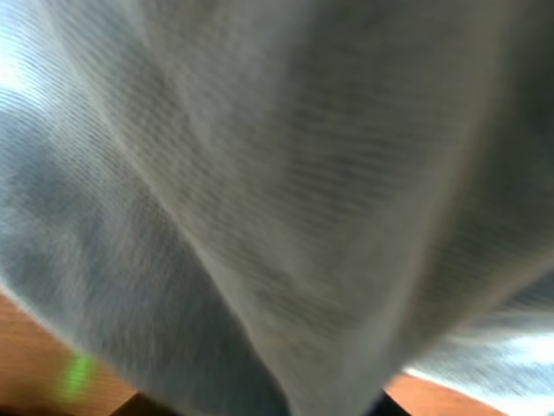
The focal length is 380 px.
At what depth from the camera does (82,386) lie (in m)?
0.161

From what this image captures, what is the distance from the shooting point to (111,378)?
0.149m

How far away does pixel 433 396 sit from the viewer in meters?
0.118

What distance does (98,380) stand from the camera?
0.153 meters

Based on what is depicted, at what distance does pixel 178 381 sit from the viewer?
0.065m

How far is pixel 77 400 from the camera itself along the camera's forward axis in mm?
177

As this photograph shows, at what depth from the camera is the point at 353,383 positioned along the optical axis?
66mm

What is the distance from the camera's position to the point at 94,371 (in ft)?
0.480

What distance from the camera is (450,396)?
0.116 meters
